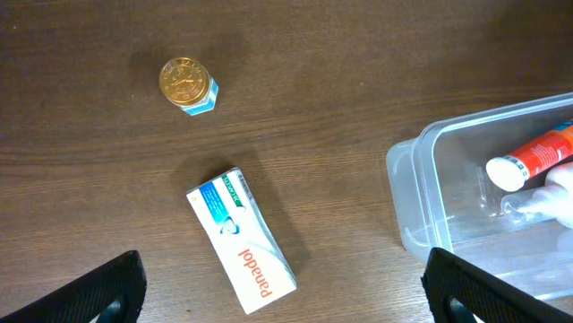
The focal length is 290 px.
**For the gold lid to come early in a sideways sweep across the picture, which side should the sweep start on, right or left?**
left

**Suppose the container near column 528, row 264 gets nudged to the right in the picture; would it end up more centred?**
no

**If the robot turns its camera a little to the left, does the container near column 528, row 264 move toward the middle of the view?**
no

